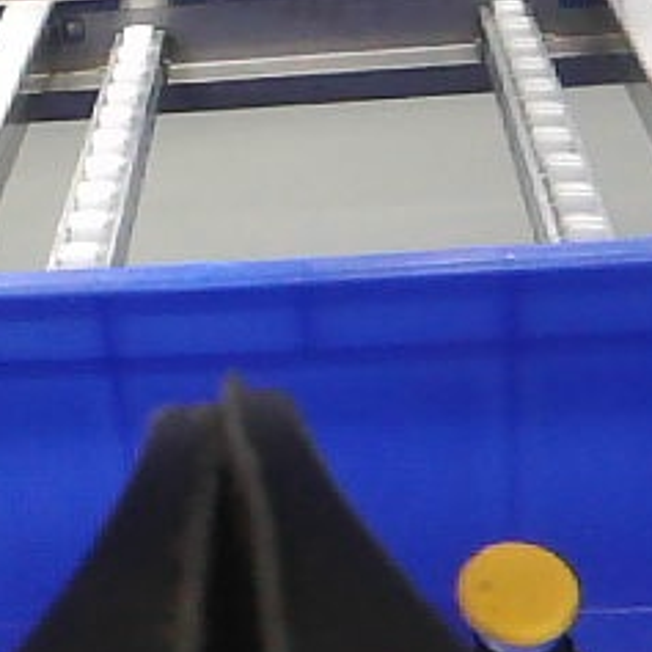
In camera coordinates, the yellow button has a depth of 0.44 metres.
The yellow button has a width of 0.04 metres.
